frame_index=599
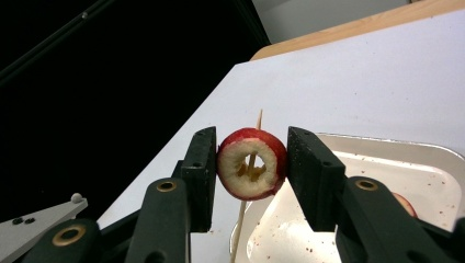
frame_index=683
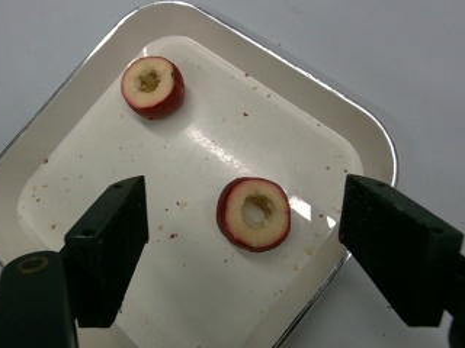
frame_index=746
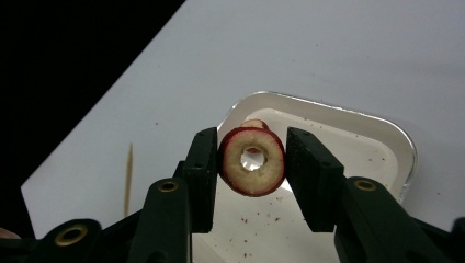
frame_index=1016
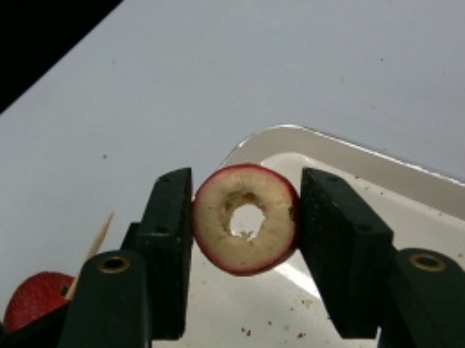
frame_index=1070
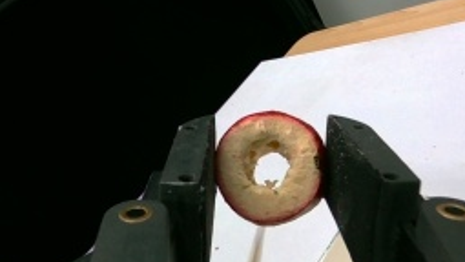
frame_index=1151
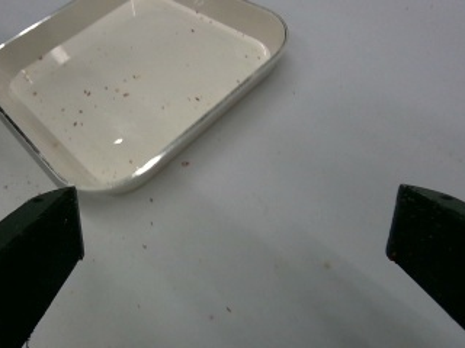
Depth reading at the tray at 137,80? 188 mm.
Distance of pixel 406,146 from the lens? 158 mm.
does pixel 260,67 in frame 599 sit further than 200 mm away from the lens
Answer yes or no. Yes.
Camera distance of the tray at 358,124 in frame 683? 135 mm.
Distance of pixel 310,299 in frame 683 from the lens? 116 mm.
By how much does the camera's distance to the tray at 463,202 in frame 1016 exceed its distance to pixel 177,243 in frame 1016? 101 mm.
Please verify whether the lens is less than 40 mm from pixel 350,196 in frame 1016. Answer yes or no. No.
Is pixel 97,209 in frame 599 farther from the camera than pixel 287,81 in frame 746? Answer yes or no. Yes.
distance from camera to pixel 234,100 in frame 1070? 574 mm.
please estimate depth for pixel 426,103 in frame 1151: 170 mm.
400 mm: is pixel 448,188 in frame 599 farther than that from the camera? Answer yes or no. No.
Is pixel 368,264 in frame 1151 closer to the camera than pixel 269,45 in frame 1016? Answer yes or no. Yes.
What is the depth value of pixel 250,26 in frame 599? 1399 mm.
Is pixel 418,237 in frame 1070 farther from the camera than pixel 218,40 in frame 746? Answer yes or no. No.
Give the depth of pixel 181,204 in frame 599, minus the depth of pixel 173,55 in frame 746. -344 mm.
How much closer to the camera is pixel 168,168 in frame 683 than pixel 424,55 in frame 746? 33 mm.
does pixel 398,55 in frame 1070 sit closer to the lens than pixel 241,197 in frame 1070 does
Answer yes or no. No.
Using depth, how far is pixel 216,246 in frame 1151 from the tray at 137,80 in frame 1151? 114 mm.
